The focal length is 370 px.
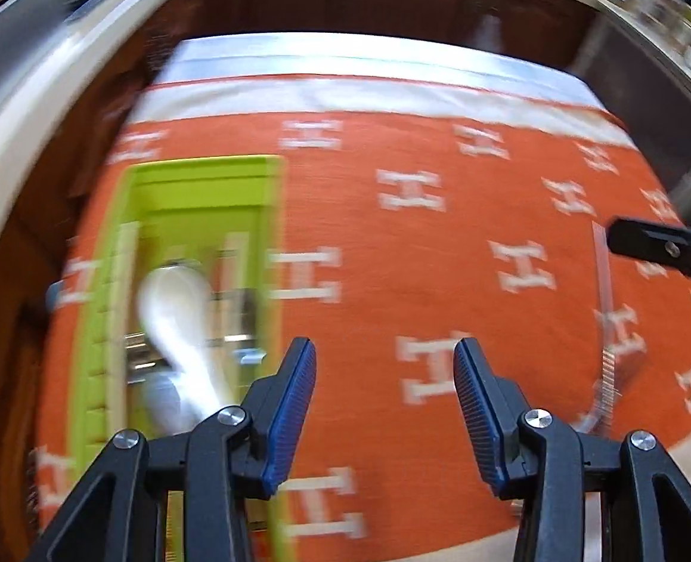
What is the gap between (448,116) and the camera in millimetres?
357

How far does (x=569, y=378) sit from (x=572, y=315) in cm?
5.4

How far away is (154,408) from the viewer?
0.181 meters

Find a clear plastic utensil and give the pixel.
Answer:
(609, 329)

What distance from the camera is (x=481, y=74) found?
42.7 cm

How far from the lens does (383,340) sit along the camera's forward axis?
23.5 cm

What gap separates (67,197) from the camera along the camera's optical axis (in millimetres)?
306

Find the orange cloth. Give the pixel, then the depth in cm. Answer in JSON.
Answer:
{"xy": [442, 269], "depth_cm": 26.4}

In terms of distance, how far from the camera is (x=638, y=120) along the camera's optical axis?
65.6cm

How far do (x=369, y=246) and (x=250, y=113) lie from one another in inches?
7.67

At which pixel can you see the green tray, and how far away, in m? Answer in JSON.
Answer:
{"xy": [203, 167], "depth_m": 0.242}

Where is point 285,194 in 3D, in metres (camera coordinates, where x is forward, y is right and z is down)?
(0.286, -0.048, -0.068)

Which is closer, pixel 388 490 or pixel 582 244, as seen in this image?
pixel 388 490

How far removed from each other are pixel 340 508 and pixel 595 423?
0.188 meters

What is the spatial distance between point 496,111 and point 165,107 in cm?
38.0

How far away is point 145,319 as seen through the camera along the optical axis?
0.653ft

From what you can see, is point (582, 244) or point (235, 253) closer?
point (235, 253)

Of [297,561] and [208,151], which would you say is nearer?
[297,561]

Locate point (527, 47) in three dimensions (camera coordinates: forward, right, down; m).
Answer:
(0.847, 0.540, -0.707)

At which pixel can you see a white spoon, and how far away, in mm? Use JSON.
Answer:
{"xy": [173, 311], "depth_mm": 207}

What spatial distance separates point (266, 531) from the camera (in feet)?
0.544
